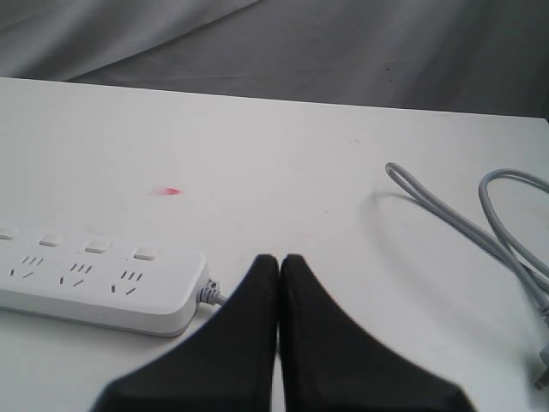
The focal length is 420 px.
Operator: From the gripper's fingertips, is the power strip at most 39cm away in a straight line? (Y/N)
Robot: Y
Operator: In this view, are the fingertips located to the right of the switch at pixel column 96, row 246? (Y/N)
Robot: Y
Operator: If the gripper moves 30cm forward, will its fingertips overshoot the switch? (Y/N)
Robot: Y
